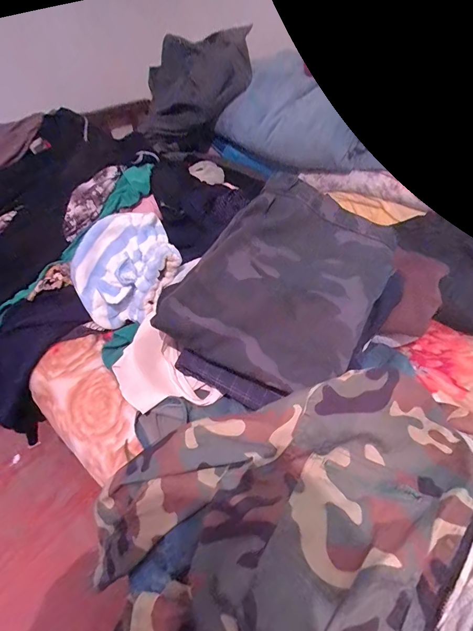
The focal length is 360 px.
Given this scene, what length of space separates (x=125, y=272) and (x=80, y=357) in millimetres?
177

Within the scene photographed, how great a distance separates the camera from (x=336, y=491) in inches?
16.22

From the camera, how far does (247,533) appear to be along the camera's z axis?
375mm

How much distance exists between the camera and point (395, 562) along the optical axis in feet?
1.08

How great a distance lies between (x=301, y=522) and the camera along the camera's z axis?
14.69 inches

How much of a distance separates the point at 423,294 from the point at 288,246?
0.848 feet

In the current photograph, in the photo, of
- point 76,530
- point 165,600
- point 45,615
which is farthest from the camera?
point 76,530

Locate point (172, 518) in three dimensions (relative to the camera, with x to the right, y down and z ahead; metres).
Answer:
(-0.076, 0.242, 0.424)

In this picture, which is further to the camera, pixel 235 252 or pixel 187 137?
pixel 187 137

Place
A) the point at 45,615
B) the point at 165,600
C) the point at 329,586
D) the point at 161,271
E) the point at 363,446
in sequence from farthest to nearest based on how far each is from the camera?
the point at 45,615
the point at 161,271
the point at 363,446
the point at 165,600
the point at 329,586

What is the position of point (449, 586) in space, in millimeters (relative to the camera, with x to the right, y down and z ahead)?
(195, 247, 325)

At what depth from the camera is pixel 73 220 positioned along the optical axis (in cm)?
74.7

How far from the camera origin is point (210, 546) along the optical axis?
382 millimetres

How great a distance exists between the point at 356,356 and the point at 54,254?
29.27 inches

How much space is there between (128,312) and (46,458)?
0.86 metres

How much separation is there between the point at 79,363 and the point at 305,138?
2.505 ft

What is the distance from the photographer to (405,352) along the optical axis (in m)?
0.69

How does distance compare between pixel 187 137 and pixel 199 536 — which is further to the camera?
pixel 187 137

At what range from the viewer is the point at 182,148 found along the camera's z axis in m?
1.13

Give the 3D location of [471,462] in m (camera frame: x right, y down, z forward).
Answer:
(0.271, 0.169, 0.410)

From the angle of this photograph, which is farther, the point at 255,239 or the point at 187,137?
the point at 187,137

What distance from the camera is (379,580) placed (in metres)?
0.33

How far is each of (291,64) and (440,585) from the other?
1.34 meters
